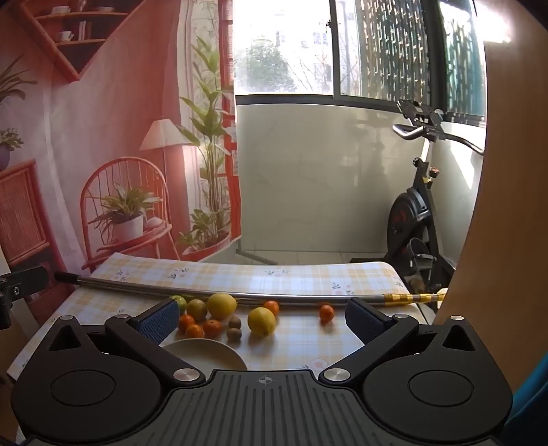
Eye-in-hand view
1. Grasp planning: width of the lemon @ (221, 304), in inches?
I'd put it at 2.4 inches.
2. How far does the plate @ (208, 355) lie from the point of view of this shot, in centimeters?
I'd estimate 44.1 centimeters.
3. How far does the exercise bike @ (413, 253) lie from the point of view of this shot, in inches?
I'd say 33.5 inches.
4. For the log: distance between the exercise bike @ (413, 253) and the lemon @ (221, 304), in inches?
Looks like 28.9 inches.
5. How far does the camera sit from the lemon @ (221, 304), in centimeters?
I'd say 52.9 centimeters.
